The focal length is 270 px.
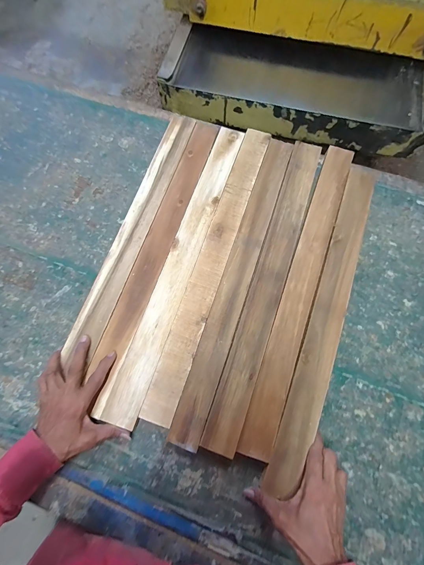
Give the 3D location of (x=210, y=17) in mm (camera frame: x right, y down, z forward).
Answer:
(-3, -649, 653)

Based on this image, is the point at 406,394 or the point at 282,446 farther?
the point at 406,394

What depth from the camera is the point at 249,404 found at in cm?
42.3

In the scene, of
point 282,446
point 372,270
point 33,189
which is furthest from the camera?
point 33,189

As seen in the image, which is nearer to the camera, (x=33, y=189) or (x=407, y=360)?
(x=407, y=360)

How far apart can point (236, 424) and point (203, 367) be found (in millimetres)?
99

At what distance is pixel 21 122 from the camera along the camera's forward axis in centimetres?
62.6

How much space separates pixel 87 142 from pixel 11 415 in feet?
1.83

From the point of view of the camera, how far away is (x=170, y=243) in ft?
1.65

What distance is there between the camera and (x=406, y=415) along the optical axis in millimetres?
438

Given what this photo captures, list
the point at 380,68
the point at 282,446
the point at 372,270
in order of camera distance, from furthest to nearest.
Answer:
the point at 380,68, the point at 372,270, the point at 282,446

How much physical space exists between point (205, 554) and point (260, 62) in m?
1.01

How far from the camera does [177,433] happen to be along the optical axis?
413 millimetres

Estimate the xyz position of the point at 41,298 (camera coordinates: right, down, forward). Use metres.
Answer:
(-0.319, 0.029, 0.500)

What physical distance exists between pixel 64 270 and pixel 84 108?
1.350 ft

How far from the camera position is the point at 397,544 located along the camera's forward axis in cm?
38.9

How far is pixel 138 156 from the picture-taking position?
589 millimetres

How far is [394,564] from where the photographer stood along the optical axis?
381 millimetres

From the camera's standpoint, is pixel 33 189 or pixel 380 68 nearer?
pixel 33 189

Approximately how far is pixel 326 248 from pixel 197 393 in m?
0.34

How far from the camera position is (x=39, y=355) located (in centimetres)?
46.8

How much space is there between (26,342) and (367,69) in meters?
0.98

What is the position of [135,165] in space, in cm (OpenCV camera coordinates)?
(-16.6, -25.5, 58.1)
